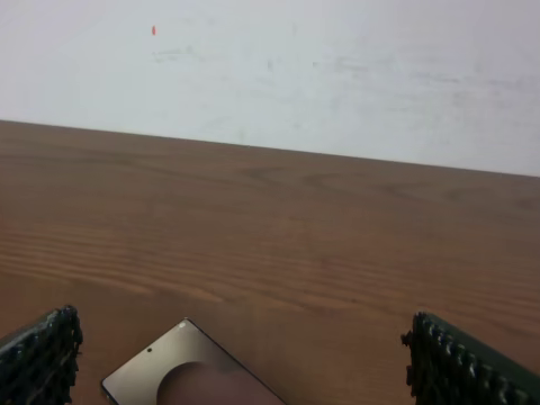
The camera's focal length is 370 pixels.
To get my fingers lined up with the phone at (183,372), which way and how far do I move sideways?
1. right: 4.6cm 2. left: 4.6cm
2. left: 4.6cm
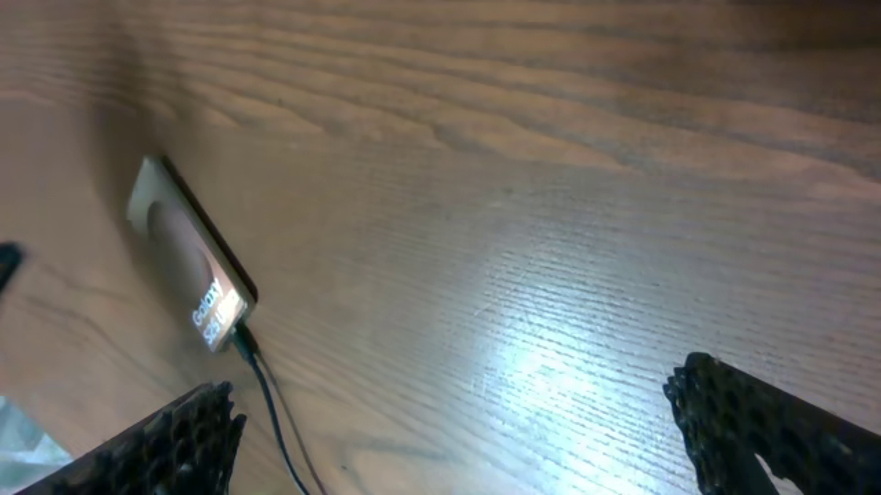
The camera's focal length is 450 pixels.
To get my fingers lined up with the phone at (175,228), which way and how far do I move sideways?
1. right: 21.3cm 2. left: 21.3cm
2. left: 21.3cm
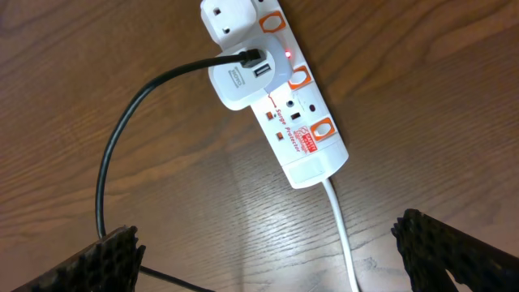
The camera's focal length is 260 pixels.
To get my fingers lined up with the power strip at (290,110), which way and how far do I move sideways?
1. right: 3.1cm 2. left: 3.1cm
1. right: 3.1cm
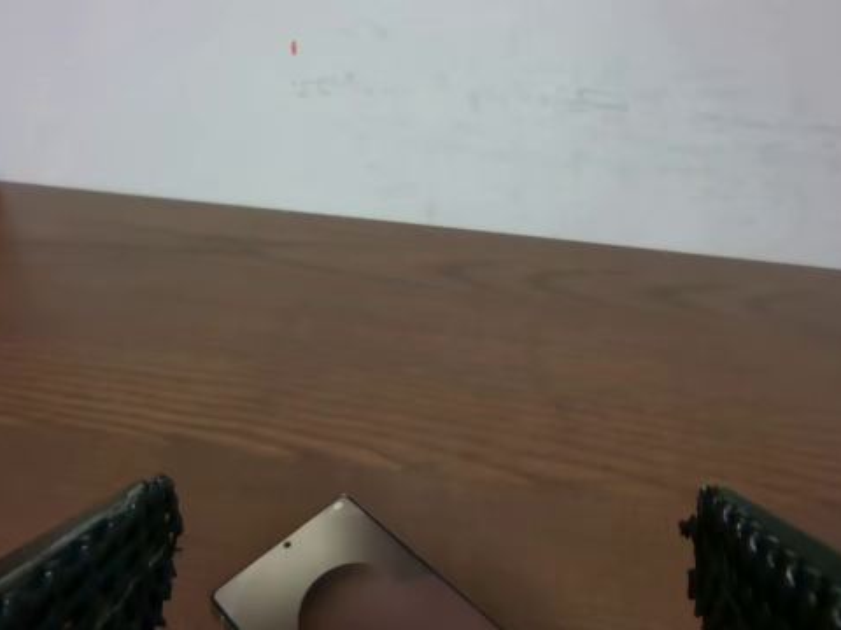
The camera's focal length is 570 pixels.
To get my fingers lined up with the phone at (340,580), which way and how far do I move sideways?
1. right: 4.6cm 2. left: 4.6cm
2. left: 4.6cm
